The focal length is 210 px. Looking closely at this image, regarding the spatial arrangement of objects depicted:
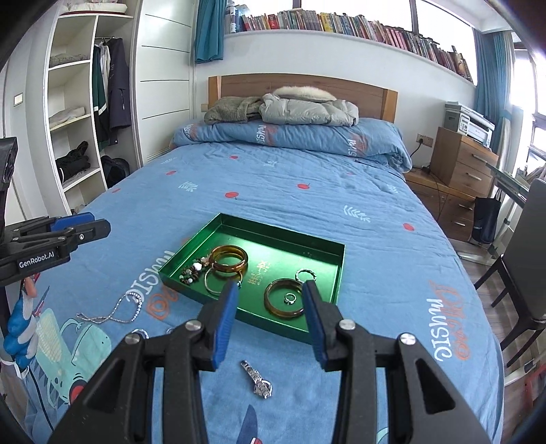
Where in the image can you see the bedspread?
(447, 328)

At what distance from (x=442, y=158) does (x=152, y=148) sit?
7.569 ft

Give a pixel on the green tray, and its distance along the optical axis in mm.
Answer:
(273, 236), 467 mm

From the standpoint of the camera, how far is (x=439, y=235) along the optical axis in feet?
1.734

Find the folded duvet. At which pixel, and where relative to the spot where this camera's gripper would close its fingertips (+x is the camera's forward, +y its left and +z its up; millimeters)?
(273, 135), offset (1015, -19, 590)

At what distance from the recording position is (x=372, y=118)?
1230 millimetres

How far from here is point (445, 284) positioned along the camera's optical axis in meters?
0.352

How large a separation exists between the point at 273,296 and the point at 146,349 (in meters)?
0.289

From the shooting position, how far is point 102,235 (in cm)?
15.4

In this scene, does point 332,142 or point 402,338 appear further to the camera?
point 332,142

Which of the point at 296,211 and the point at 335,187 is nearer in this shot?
the point at 296,211

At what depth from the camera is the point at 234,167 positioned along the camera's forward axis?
0.861m

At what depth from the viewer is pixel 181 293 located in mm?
331

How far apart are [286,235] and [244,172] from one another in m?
0.458

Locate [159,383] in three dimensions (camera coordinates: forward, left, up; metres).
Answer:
(0.204, 0.155, -0.215)

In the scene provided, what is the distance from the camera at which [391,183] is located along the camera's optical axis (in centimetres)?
87.6

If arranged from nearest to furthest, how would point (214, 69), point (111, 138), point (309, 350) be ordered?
point (309, 350)
point (111, 138)
point (214, 69)

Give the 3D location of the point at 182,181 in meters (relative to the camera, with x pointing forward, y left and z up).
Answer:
(0.731, 0.332, 0.182)

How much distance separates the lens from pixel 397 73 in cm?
107.8

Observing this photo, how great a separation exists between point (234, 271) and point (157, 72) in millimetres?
1661
